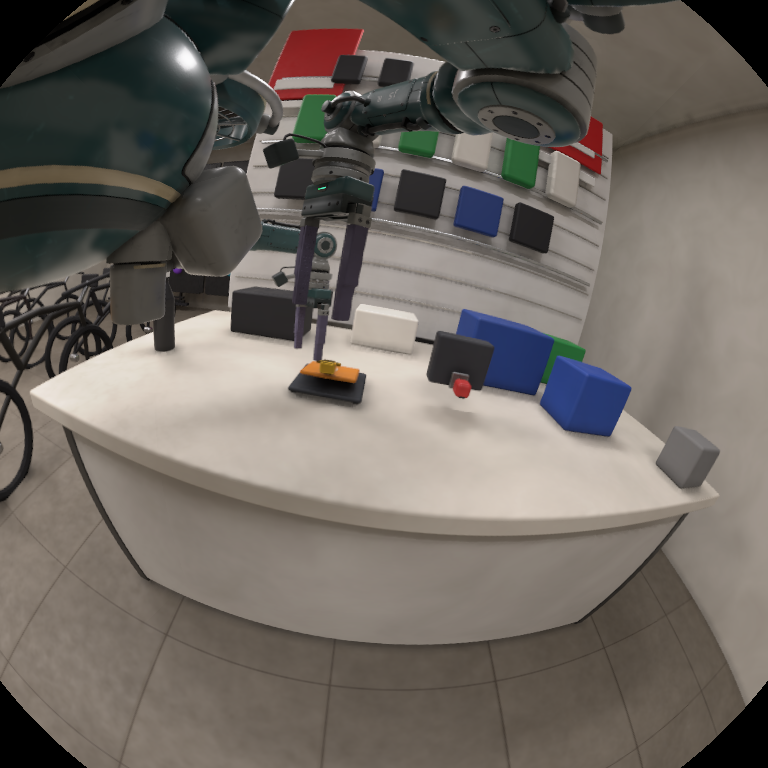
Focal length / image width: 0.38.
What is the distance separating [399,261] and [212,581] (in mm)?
1536

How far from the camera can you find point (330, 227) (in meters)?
1.317

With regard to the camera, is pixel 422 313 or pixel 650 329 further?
pixel 650 329

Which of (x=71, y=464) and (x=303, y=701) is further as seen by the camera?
(x=71, y=464)

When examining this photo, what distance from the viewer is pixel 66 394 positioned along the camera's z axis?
0.384 m

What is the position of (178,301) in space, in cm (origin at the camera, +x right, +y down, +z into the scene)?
(-391.3, -157.1, 446.3)

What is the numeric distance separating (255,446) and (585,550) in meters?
0.809

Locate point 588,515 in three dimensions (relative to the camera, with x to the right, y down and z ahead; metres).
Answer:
(0.374, 0.240, 0.406)

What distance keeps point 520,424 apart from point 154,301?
787 mm

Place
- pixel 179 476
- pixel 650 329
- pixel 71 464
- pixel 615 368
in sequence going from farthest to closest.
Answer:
pixel 615 368, pixel 650 329, pixel 71 464, pixel 179 476

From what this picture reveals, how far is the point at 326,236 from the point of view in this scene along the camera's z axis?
525 millimetres

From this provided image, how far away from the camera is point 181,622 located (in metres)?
0.619

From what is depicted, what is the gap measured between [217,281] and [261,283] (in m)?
3.796

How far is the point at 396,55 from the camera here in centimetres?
88.3

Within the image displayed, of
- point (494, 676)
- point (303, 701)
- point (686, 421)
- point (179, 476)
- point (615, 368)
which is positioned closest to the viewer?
point (179, 476)

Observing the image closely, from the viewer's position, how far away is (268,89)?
0.223 m

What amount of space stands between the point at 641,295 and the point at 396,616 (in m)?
2.932

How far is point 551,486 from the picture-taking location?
0.478 m

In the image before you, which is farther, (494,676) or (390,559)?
(494,676)

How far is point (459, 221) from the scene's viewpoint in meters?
1.210

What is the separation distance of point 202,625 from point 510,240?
213.7 cm

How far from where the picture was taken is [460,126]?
153mm

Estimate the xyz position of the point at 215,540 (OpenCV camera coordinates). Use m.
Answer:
(-0.385, 0.357, 0.525)
